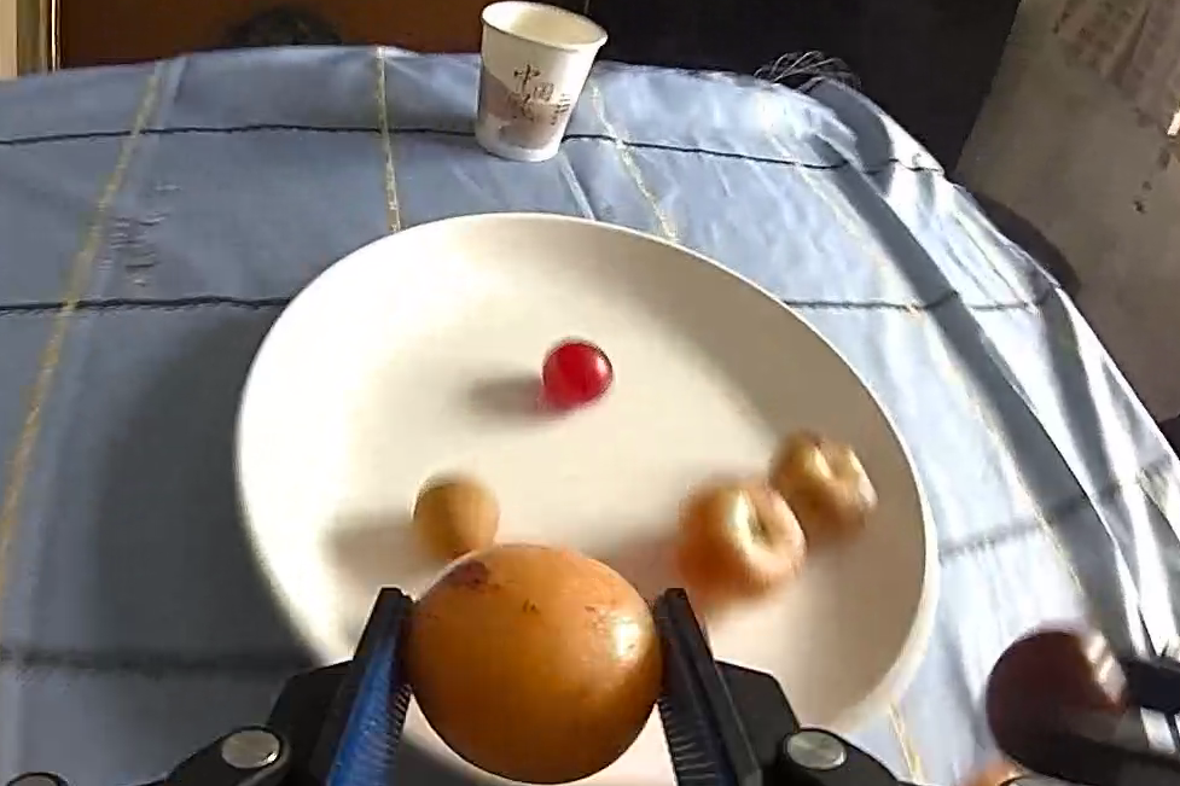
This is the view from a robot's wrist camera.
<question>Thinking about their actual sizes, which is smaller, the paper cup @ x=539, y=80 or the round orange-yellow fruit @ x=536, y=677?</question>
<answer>the round orange-yellow fruit</answer>
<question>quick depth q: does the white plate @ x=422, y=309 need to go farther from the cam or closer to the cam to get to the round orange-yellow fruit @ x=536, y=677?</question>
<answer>closer</answer>
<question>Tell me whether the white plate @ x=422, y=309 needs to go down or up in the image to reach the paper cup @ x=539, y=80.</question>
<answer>up</answer>
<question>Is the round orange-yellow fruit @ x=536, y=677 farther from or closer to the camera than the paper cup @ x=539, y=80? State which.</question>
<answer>closer</answer>
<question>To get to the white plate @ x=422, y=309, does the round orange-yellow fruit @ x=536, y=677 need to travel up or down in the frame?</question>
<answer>up</answer>
